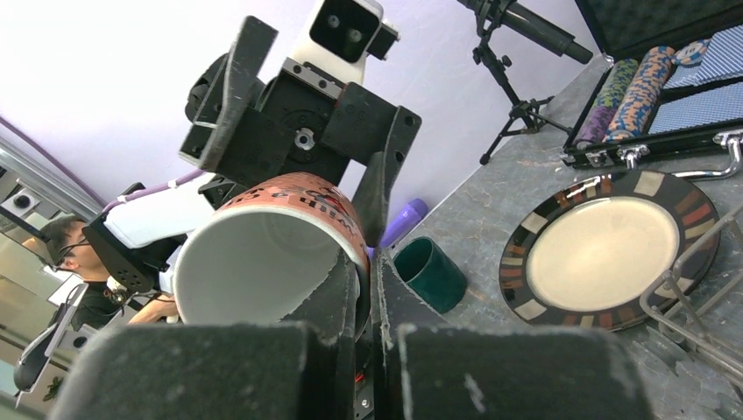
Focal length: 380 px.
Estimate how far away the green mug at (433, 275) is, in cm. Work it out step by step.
Real size ≈ 11.2 cm
Endpoints: (405, 247), (459, 301)
Apparent size = √((459 − 405)² + (301 − 247)²) = 76 px
Distance = focal length × real size ÷ apparent size = 380 × 11.2 ÷ 76 = 56.0 cm
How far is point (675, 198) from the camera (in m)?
0.39
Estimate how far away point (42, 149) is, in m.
0.73
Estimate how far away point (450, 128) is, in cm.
80.2
